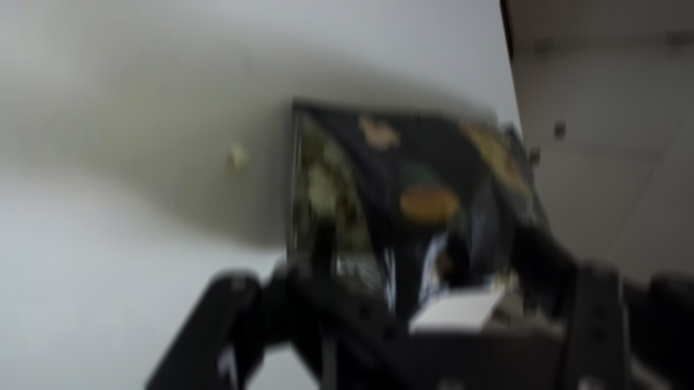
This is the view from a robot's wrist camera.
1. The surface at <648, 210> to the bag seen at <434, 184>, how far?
83.2 cm
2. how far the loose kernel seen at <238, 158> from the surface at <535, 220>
15.0 cm
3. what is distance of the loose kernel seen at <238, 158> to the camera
15.8 cm
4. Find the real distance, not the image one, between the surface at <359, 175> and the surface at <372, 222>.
1.8 cm
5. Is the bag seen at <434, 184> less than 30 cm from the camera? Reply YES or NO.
YES
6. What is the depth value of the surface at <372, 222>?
13.9 cm
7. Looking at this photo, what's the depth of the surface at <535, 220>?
20.5 cm
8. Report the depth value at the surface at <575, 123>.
101.9 cm
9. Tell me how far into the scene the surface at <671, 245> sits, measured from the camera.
71.5 cm
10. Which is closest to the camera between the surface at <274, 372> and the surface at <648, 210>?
The surface at <274, 372>
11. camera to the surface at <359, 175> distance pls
14.4 cm
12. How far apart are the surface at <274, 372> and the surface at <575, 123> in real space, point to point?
106.2 cm
